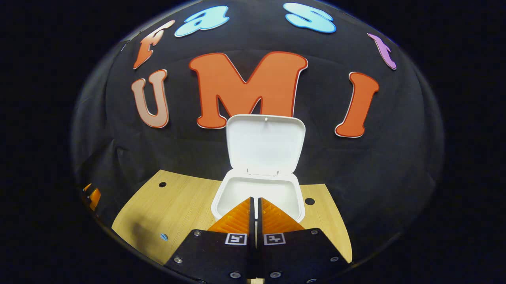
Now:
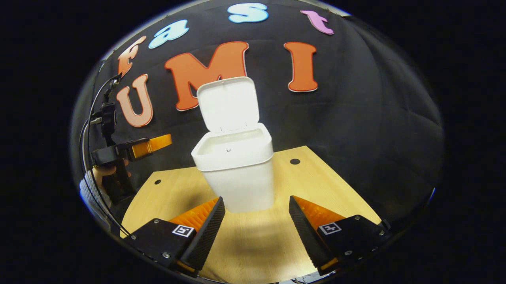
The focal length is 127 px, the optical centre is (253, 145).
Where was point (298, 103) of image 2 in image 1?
[337, 147]
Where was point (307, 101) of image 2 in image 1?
[346, 146]
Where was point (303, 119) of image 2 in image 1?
[334, 163]
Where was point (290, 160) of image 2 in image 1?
[306, 199]
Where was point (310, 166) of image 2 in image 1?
[322, 211]
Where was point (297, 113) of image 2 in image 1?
[331, 157]
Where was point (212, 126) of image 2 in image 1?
[237, 164]
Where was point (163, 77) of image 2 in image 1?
[185, 79]
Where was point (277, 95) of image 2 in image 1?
[320, 137]
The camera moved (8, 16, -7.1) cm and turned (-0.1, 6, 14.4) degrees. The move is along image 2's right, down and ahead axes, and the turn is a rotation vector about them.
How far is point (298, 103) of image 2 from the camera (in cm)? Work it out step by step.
Same point in image 1: (337, 147)
Lens distortion: too large to triangulate
Depth ≈ 56.8 cm
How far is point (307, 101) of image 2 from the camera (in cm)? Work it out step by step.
Same point in image 1: (346, 146)
Lens distortion: too large to triangulate
Depth ≈ 56.3 cm
